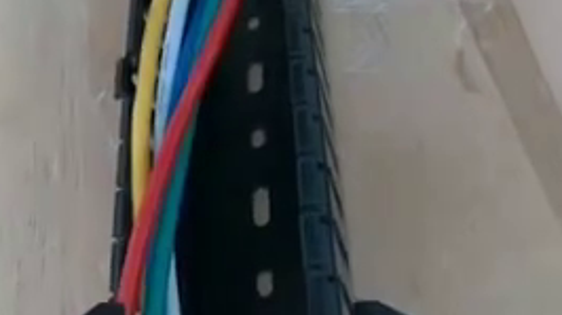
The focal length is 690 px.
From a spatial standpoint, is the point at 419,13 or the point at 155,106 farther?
the point at 419,13

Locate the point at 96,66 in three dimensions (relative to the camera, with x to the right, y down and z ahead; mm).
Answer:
(-72, -35, 263)

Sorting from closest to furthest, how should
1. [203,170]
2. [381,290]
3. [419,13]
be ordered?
[381,290], [203,170], [419,13]

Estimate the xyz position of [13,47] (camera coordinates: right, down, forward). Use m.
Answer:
(-0.113, -0.047, 0.283)

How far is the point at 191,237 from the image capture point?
0.198 metres

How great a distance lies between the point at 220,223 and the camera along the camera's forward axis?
19.9 cm

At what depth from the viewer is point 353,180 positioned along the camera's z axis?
21.0 centimetres

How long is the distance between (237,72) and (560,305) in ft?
0.376

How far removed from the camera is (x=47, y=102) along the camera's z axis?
259 millimetres

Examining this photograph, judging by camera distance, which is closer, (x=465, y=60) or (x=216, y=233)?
(x=216, y=233)

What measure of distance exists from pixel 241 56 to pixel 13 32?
121 mm

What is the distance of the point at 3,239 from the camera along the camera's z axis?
0.227 m

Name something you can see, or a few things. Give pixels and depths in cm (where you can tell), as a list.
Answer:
- cables (165,235)
- tray (288,248): 18.9 cm

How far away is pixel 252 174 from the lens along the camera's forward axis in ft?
0.669

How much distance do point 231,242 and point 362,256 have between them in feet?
0.121

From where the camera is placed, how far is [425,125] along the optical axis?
0.214m

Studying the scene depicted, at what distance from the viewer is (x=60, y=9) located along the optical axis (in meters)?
0.289

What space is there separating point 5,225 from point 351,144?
0.399 ft
